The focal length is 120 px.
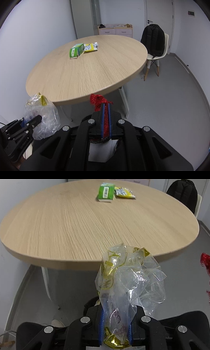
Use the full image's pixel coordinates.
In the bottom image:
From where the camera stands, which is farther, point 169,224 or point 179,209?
point 179,209

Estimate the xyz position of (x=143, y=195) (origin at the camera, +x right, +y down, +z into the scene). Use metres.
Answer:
(0.156, -0.291, 0.428)

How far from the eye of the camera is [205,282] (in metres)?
1.010

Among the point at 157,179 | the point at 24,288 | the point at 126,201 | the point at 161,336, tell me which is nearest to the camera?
the point at 161,336

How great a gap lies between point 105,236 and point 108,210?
122 millimetres

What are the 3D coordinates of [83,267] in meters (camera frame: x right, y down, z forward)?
(-0.033, 0.005, 0.177)

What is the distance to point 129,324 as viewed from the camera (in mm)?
78

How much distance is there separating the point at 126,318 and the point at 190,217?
1.471 ft

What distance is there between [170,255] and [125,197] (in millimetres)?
282

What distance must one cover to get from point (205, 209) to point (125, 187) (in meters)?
2.776

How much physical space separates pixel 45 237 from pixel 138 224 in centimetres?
19.7

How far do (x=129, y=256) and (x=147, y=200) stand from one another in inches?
14.94

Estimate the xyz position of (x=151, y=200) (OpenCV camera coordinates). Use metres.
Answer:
(0.174, -0.252, 0.392)

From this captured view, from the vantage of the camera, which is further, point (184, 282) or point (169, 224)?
point (184, 282)

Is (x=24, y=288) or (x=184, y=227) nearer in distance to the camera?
(x=184, y=227)

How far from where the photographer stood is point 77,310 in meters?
0.839

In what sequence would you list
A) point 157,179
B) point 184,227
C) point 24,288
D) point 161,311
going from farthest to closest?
point 157,179 → point 24,288 → point 161,311 → point 184,227

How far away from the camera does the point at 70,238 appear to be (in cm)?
20.5

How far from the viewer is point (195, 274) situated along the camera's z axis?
1.085m

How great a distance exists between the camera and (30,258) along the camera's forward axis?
0.176 m

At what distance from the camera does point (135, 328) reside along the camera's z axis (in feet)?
0.233

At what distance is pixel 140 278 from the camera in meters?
0.088

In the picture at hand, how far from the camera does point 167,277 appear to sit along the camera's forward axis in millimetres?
1058
